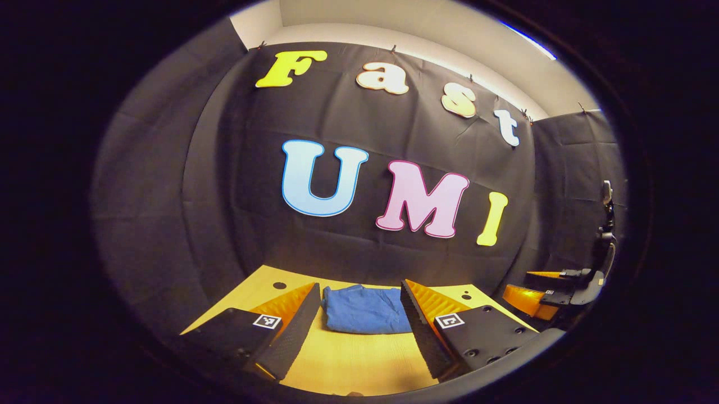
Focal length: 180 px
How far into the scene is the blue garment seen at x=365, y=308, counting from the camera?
549 millimetres.
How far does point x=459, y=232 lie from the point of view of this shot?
728 millimetres.
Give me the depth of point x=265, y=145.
655 millimetres.
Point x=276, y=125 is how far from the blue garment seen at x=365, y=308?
906 millimetres.
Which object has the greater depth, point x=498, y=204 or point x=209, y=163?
Point x=498, y=204.
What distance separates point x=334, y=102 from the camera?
651 millimetres.
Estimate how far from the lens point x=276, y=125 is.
645 millimetres.
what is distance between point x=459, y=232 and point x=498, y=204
297 millimetres.
